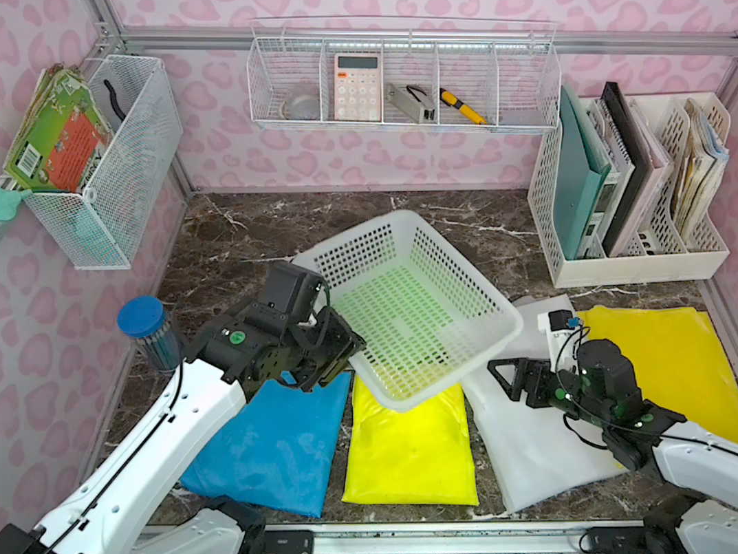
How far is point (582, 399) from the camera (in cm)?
71.8
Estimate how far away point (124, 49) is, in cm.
96.2
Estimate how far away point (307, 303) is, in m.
0.60
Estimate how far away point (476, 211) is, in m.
1.19
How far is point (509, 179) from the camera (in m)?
1.26
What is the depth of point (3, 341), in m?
0.73
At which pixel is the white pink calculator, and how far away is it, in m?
(357, 82), 0.967 m
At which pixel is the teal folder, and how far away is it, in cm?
(582, 173), 83.4 cm
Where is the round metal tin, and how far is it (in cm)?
(303, 105), 94.9 cm
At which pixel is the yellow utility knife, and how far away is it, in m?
(446, 96), 1.011 m
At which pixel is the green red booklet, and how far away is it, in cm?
(64, 129), 74.5 cm
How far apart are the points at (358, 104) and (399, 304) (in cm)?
38.4
